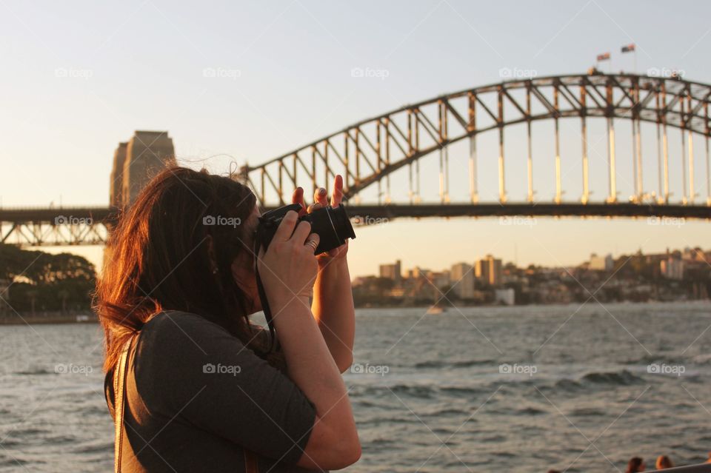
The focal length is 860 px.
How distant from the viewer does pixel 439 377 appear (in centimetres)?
2970

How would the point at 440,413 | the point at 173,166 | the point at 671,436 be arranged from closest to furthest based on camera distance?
1. the point at 173,166
2. the point at 671,436
3. the point at 440,413

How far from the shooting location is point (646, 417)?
19000 mm

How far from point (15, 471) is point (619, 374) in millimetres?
20369

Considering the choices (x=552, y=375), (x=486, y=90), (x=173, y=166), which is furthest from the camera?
(x=486, y=90)

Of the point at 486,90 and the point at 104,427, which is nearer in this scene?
the point at 104,427

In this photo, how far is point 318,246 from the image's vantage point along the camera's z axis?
5.64 feet

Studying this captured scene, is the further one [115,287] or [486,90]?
[486,90]

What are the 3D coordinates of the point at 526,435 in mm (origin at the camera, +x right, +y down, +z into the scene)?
(3286, 3835, 16578)

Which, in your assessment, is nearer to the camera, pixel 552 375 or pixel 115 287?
pixel 115 287

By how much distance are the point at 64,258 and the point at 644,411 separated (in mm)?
17912

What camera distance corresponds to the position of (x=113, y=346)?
1662 millimetres

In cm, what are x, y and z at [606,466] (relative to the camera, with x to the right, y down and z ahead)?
(389, 358, 1337)

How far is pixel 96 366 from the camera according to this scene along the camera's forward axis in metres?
37.1

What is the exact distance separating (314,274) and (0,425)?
65.2 feet

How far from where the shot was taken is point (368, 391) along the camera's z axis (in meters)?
24.8

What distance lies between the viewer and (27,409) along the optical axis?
22234 millimetres

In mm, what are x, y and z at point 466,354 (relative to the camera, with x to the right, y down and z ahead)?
(5404, 5745, 41750)

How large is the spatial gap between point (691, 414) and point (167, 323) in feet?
65.4

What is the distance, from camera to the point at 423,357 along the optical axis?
132ft

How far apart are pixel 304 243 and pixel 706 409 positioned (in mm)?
20560

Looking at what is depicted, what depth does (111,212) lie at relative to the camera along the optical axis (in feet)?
7.07

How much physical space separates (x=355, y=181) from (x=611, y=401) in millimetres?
25400
